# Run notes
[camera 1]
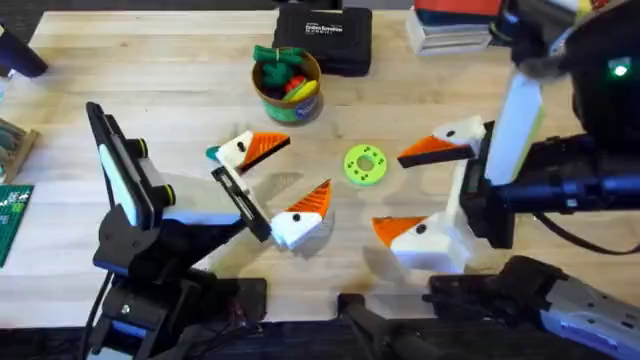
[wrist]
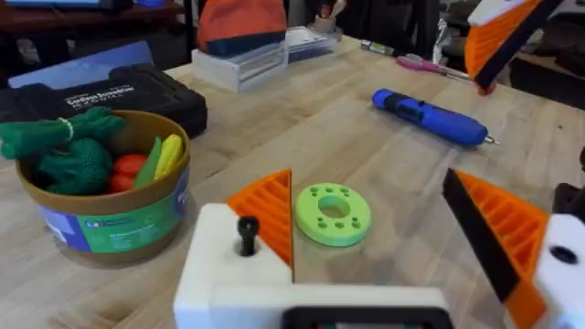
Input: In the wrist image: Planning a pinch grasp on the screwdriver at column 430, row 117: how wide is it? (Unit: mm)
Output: 45
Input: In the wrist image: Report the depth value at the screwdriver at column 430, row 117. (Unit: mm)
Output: 576
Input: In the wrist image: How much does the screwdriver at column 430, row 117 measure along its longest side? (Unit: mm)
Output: 232
